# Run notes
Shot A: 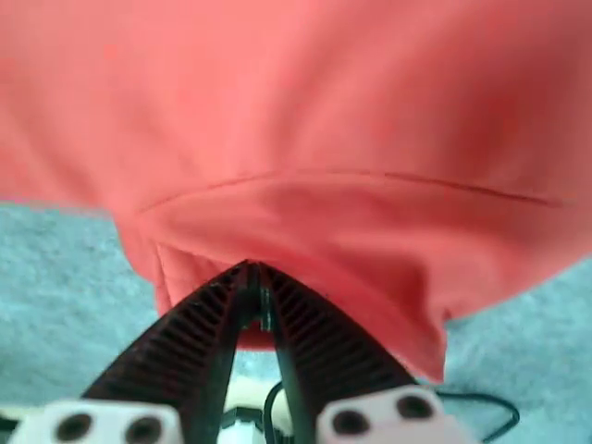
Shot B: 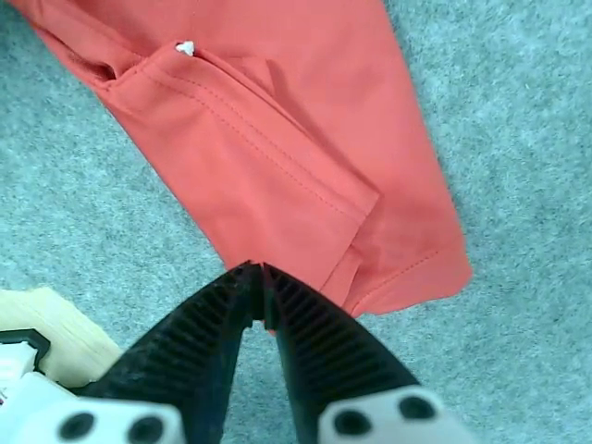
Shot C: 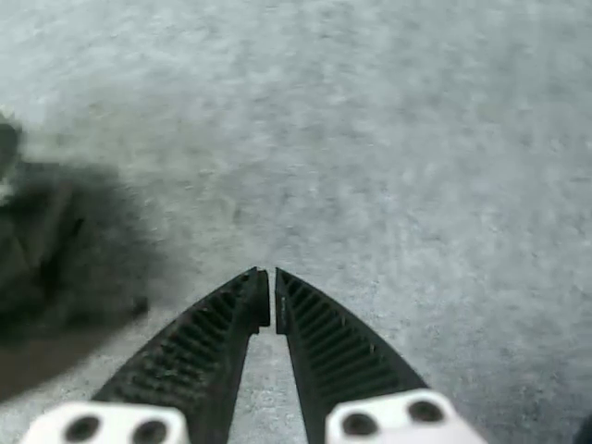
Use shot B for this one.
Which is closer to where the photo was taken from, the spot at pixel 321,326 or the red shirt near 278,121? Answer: The spot at pixel 321,326 is nearer the lens.
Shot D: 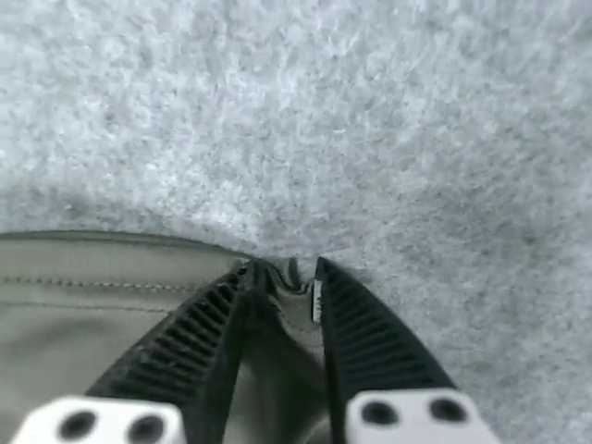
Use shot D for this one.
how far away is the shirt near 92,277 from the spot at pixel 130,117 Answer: It's about 4.8 cm.
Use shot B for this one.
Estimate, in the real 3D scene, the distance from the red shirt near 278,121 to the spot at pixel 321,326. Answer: approx 11.7 cm
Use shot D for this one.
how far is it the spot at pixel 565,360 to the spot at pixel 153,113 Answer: roughly 14.8 cm
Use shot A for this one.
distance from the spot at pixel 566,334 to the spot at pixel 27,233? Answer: That's roughly 20.6 cm.
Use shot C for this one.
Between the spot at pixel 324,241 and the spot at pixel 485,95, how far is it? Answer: Looks like 12.2 cm.
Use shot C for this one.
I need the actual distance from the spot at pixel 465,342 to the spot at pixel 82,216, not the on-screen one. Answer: My estimate is 25.0 cm.
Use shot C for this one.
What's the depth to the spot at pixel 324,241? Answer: Approximately 25.6 cm.
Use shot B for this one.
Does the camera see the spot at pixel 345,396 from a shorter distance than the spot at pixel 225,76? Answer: yes
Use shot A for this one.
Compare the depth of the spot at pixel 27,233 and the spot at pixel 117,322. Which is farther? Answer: Farther: the spot at pixel 117,322
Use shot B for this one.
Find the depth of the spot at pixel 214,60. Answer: 18.5 cm.
